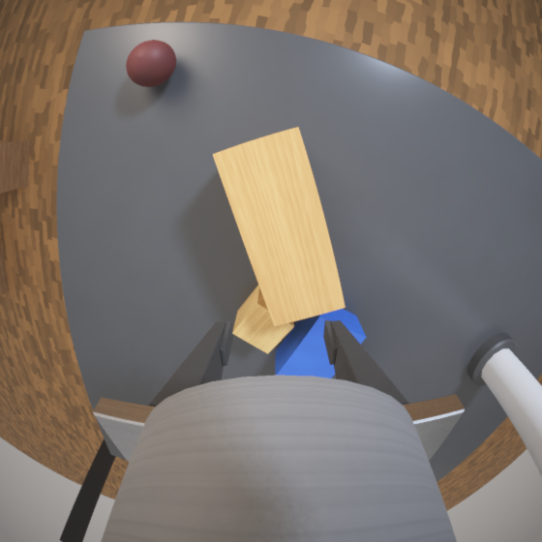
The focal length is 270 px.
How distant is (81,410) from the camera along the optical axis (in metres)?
1.586

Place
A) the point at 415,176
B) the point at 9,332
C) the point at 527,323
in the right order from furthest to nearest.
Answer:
the point at 9,332 → the point at 527,323 → the point at 415,176

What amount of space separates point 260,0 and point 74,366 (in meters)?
2.166

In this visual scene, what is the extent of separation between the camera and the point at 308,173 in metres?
0.159

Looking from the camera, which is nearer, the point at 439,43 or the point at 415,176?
the point at 415,176

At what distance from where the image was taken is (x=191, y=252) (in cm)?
25.3

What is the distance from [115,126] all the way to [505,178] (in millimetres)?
407

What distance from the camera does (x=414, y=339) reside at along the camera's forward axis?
29.1cm

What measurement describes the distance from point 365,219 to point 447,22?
1.256m

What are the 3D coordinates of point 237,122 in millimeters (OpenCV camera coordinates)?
(-28, -125, 206)

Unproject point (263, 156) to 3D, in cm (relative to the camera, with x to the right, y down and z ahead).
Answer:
(-0.4, -6.9, 15.5)

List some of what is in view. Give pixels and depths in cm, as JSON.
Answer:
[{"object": "ball", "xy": [151, 63], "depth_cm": 15.1}, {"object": "block", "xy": [282, 225], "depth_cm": 17.2}]

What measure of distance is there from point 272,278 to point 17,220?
5.257 feet

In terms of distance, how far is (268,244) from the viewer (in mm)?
178

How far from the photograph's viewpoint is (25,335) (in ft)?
4.301

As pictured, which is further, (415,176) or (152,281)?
(152,281)

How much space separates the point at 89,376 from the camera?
0.334 m

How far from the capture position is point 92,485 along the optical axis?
91.3cm
